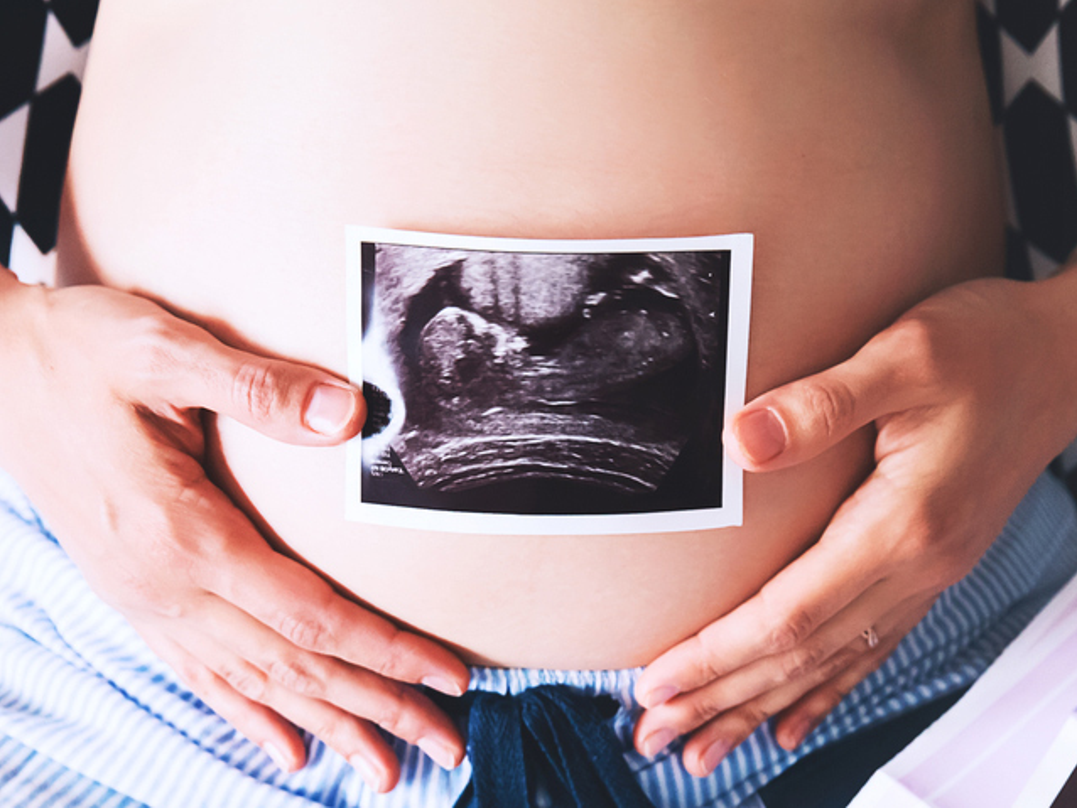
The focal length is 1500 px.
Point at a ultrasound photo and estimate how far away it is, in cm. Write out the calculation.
Pixel: (547, 382)
Edge pixels: (350, 371), (741, 377)
Span in the image = √((741 - 350)² + (377 - 371)²) = 391 px
Actual span ≈ 10.6 cm
Depth = focal length · actual span / span in the image = 1500 · 10.6 / 391 = 40.7 cm
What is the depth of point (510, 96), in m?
0.41
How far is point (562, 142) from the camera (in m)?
0.41
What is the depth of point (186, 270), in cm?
43.2
